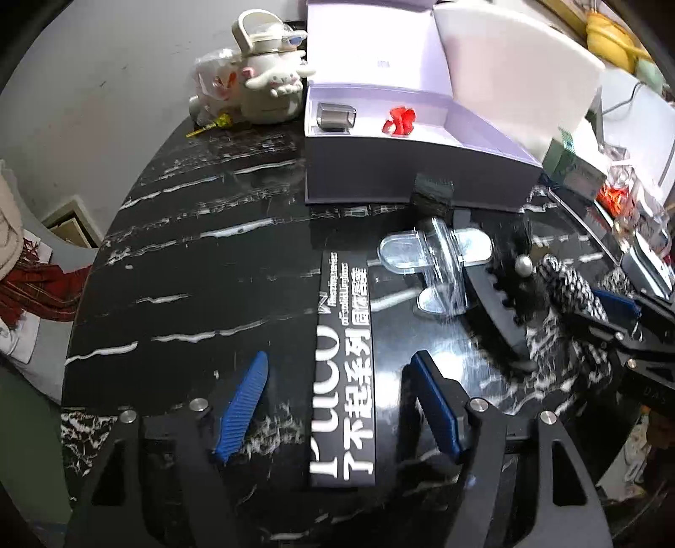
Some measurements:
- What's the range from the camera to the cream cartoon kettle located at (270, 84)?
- 25.2cm
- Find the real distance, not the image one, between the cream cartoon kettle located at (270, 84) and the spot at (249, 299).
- 28.8cm
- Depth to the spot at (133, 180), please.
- 51.2cm
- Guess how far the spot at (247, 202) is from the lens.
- 20.3cm
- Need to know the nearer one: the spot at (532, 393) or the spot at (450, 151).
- The spot at (532, 393)
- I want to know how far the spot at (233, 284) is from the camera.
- 15.3cm
